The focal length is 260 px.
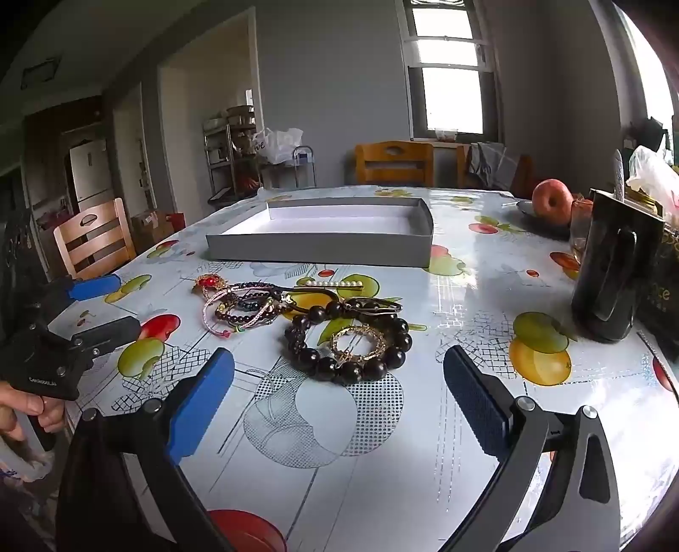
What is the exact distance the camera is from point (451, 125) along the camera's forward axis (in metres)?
1.21

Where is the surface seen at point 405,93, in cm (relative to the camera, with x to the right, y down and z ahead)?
(38.1, -102.3, 114.5)

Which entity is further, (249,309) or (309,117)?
(309,117)

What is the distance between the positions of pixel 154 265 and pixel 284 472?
1.342 feet

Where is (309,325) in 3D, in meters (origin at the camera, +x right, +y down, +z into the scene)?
(-0.021, 0.036, 0.199)

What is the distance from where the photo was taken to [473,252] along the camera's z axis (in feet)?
1.00

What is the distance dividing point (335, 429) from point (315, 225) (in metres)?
0.36

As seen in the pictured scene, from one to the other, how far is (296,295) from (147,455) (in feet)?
0.69

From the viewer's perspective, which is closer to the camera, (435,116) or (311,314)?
(311,314)

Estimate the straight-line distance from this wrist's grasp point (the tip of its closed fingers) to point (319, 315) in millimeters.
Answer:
77

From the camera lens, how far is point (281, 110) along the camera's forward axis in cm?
138.2

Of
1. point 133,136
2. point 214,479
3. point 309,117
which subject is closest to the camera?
point 214,479

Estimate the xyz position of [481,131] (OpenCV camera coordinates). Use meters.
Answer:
(0.839, -0.848, 1.164)

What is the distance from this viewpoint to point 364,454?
0.11m

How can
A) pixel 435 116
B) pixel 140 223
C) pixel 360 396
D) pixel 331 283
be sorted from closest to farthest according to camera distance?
pixel 360 396 < pixel 331 283 < pixel 435 116 < pixel 140 223

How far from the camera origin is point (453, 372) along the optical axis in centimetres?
9.8

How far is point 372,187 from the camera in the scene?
714 millimetres

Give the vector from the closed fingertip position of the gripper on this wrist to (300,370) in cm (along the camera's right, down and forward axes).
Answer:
(-2.5, 2.5, 3.6)

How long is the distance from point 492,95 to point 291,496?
1733mm

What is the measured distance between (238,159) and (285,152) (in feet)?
4.67

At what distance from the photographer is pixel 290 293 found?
25.5cm

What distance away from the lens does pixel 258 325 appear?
0.21m

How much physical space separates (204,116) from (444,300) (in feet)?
9.77

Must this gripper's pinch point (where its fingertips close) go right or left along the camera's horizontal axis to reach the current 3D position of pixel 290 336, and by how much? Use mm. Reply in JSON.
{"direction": "left", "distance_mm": 33}

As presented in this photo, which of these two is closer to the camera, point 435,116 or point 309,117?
point 435,116

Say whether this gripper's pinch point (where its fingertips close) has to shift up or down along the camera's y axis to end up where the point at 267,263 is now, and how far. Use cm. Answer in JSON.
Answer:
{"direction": "up", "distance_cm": 5.6}

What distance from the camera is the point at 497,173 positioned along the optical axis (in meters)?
1.00
